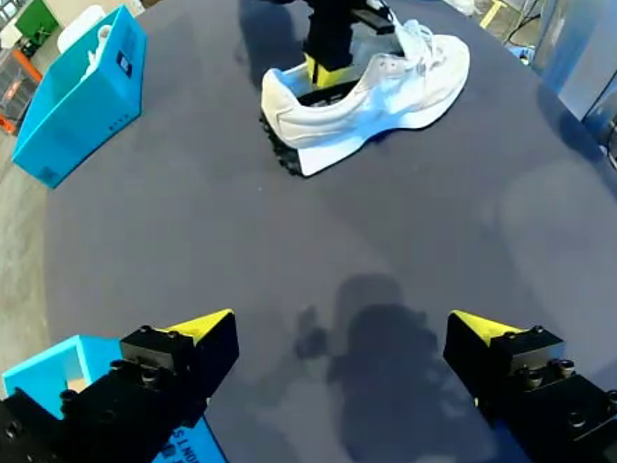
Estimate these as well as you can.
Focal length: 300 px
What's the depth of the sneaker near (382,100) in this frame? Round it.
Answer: 11in or so.
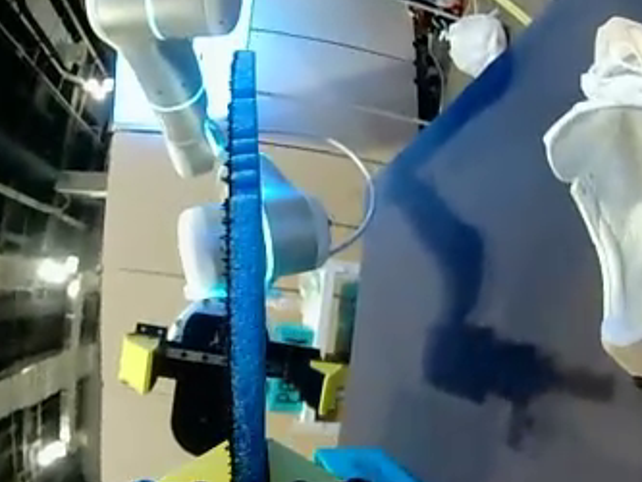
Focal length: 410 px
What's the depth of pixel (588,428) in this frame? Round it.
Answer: 11in or so.
